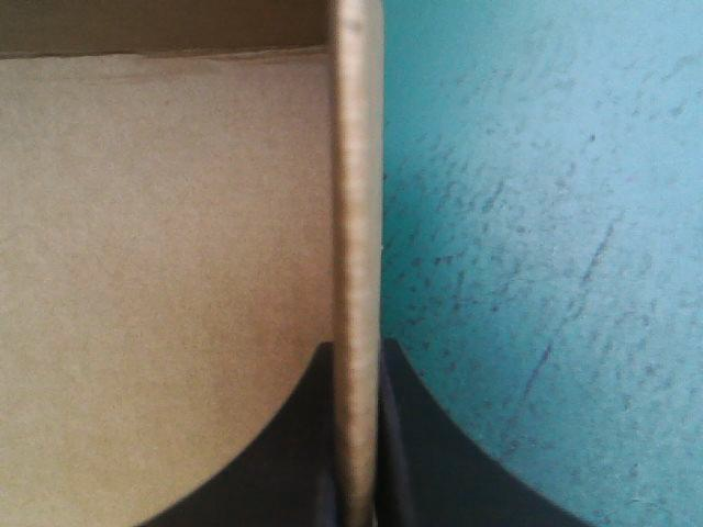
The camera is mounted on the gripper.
[request] Looking at this photo, what's the depth of the spot at pixel [682, 68]? Answer in inches. Number only.
[reply] 8.8
[request] How far does the spot at pixel [59, 60] lie from the point of view of this shot? Answer in inches. Number only.
[reply] 7.3
[request] quick check: the spot at pixel [224, 488] or the spot at pixel [572, 401] closer to cam?
[reply] spot at pixel [224, 488]
[request] Find the distance between the spot at pixel [628, 389] and the camera. Answer in inches. Number only.
[reply] 8.5
[request] Give the depth of the spot at pixel [682, 443] relative to the camera. Answer in inches. Number only.
[reply] 8.2
[request] What's the z-distance of the spot at pixel [426, 275] from the camera? Answer in inches. Number only.
[reply] 9.4
